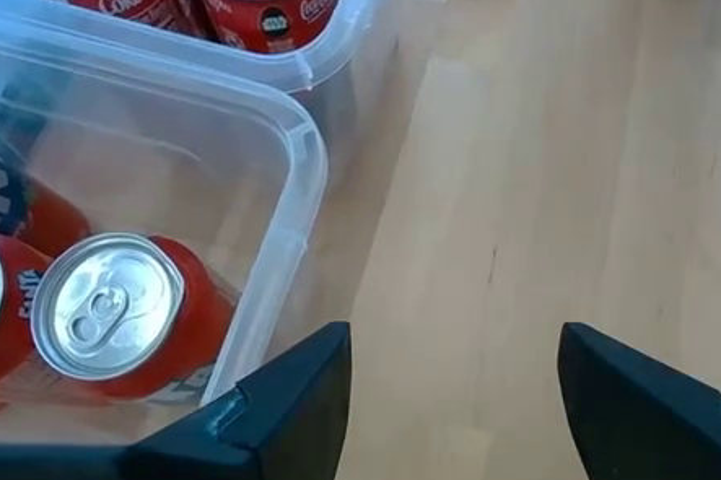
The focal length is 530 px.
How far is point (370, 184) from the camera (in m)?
0.34
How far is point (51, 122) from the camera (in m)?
0.35
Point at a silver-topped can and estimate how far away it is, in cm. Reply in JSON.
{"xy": [134, 313], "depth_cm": 18.6}
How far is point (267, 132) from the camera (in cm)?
18.7
